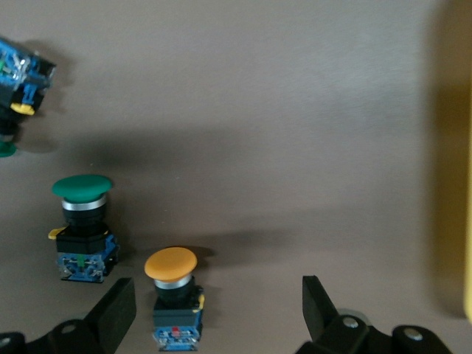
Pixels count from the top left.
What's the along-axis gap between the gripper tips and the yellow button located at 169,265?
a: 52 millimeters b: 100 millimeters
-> a
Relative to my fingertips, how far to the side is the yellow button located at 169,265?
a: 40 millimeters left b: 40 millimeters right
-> a
